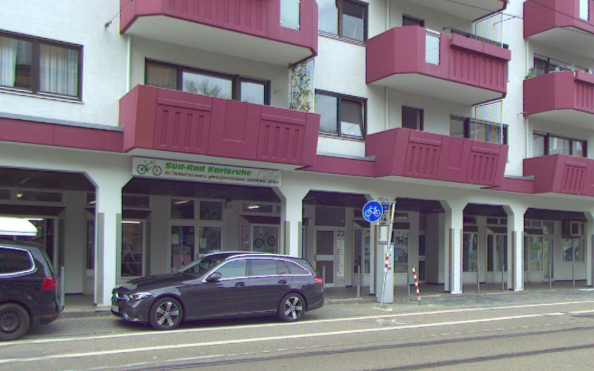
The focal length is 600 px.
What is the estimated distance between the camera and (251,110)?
47.2ft

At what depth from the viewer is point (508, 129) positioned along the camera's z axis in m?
21.7

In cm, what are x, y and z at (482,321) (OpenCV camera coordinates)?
(374, 264, 1179)

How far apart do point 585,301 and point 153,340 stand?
12604mm

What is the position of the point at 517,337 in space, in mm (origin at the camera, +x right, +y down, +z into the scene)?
(3674, 2429, 9710)

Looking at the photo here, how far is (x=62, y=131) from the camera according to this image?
1293 cm

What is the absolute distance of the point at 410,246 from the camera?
24.1 meters

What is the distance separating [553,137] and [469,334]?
52.2 feet

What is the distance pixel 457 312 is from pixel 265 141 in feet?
19.8

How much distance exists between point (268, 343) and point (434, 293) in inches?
422

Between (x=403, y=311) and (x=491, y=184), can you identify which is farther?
(x=491, y=184)

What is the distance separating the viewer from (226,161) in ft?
50.8

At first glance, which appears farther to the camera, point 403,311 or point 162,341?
point 403,311

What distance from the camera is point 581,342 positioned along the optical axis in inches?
363

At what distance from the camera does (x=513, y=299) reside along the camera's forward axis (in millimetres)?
17524

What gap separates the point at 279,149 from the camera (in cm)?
1492

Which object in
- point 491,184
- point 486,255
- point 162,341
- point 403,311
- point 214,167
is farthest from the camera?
point 486,255

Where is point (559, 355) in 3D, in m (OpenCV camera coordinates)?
(3.59, 2.23, 7.95)

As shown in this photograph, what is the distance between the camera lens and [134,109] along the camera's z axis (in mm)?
12910

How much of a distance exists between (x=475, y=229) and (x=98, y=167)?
58.3 ft

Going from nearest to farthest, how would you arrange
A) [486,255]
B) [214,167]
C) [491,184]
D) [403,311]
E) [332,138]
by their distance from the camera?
1. [403,311]
2. [214,167]
3. [332,138]
4. [491,184]
5. [486,255]

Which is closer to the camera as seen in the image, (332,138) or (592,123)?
(332,138)

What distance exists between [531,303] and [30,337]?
1244 centimetres
